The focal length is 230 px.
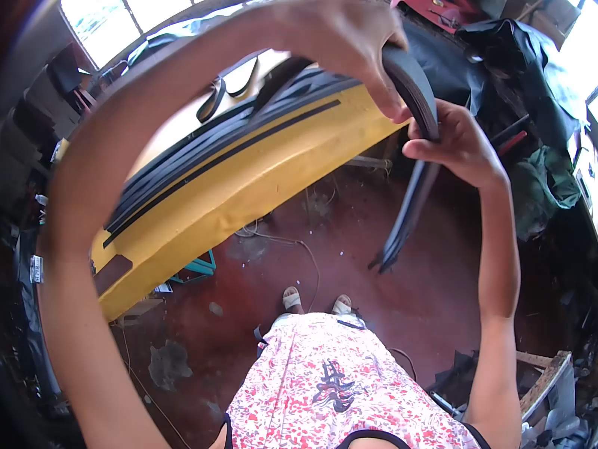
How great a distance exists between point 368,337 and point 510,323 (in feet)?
0.919

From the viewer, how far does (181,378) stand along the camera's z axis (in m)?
1.284

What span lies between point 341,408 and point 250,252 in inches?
53.18

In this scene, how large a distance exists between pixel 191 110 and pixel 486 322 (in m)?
1.178

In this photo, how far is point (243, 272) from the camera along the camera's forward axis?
4.915 ft

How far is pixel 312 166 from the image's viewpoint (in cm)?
76.7

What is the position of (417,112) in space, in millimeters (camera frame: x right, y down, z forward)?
(106, -104, 172)

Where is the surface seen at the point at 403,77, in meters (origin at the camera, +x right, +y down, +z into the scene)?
(0.079, -0.118, 0.141)

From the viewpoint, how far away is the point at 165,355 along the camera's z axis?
1.256m

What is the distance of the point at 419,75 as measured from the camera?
14.5cm

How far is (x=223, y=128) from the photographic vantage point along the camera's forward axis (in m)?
0.745

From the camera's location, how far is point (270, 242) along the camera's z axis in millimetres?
1509

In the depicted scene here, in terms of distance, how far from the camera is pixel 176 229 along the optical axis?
73.7 cm

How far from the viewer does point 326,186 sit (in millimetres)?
1533

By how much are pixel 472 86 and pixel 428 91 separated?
109.4 centimetres

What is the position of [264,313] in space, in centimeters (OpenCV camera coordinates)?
(-23.3, 57.2, 140.9)
